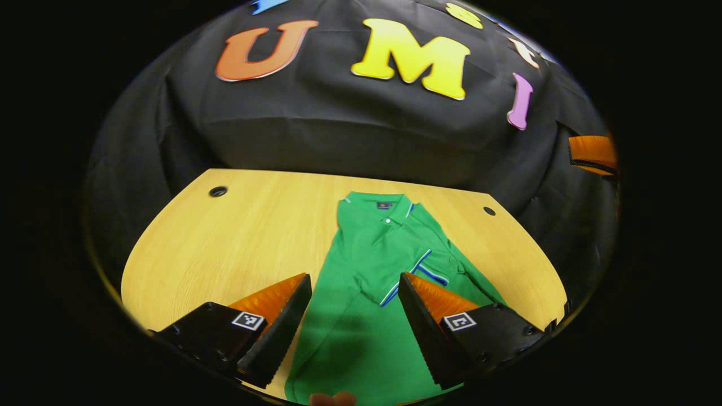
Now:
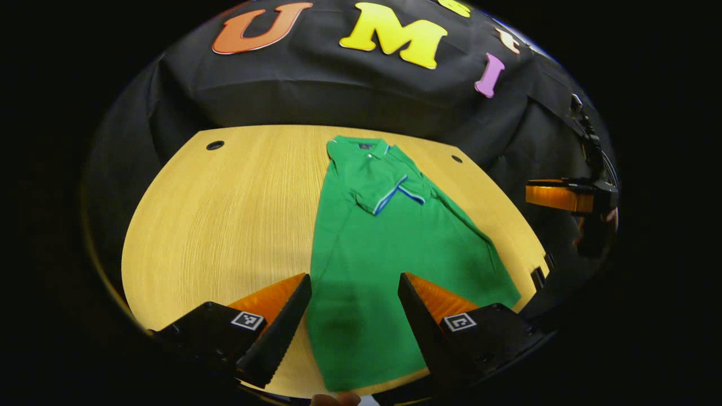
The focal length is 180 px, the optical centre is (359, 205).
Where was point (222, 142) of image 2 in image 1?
[226, 188]
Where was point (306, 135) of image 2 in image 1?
[317, 187]
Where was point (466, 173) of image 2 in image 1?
[499, 229]
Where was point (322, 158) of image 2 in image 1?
[330, 224]
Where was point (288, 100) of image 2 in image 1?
[299, 143]
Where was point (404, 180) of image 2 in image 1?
[427, 256]
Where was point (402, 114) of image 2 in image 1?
[428, 159]
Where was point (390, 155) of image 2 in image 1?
[413, 218]
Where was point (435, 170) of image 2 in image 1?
[465, 231]
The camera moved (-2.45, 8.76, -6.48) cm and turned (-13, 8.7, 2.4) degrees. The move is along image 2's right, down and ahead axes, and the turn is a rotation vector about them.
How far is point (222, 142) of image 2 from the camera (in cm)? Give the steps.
In image 1: (226, 188)
Lens distortion: too large to triangulate
Depth ≈ 37.8 cm
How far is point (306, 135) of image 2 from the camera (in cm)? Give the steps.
In image 1: (317, 187)
Lens distortion: too large to triangulate
Depth ≈ 48.3 cm
